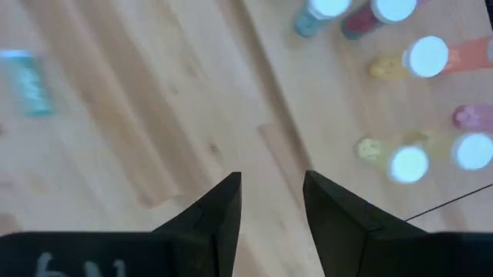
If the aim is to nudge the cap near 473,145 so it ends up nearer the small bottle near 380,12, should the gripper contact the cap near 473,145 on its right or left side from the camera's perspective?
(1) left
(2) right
(2)
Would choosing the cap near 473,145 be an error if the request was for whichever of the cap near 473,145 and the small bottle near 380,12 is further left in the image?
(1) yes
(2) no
(1)
